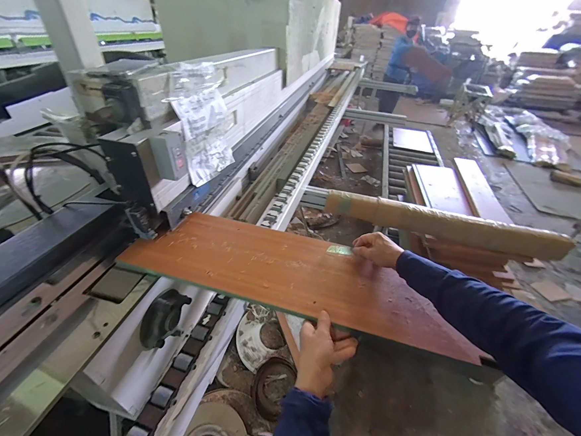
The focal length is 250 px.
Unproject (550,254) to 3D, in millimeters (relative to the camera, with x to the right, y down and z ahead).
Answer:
(901, 125, 862)

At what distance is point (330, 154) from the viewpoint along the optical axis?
2.84 metres

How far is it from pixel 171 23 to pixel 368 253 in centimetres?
142.9

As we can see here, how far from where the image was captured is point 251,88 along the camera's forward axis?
91.8cm

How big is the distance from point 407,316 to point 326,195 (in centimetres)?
60.2

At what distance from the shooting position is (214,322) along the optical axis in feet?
1.50

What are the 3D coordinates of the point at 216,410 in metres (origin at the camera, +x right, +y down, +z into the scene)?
(-0.276, 0.715, 0.926)

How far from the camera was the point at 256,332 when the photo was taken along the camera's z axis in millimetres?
1180

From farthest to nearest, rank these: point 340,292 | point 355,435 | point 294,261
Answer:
point 355,435 > point 294,261 > point 340,292

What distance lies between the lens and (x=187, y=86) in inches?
23.27

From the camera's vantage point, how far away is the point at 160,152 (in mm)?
487

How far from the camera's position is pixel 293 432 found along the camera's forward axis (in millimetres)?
303

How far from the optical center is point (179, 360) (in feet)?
1.31

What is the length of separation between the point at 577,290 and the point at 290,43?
2.25 metres

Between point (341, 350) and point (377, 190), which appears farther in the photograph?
point (377, 190)

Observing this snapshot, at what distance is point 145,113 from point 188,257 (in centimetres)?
30.3

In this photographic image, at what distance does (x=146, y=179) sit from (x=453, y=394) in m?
1.45

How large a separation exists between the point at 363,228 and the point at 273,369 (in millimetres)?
1134

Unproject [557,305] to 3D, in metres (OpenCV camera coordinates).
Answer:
(1.615, 0.528, 1.505)

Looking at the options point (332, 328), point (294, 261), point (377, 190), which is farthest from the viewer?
point (377, 190)

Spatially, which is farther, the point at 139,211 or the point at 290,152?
the point at 290,152

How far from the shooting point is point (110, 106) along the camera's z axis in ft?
1.48

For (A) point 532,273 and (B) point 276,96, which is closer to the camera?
(B) point 276,96
